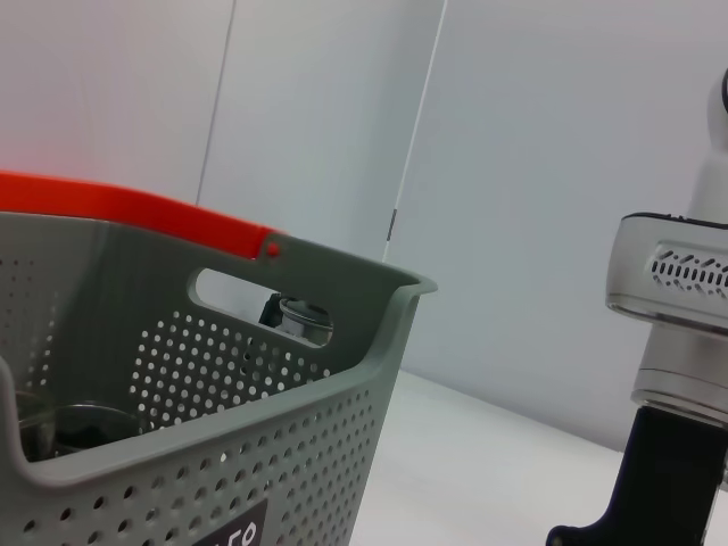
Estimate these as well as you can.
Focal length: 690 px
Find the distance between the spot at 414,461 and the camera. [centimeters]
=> 62.6cm.
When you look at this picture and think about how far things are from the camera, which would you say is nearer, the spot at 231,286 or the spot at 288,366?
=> The spot at 288,366.
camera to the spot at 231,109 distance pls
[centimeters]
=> 58.4cm.
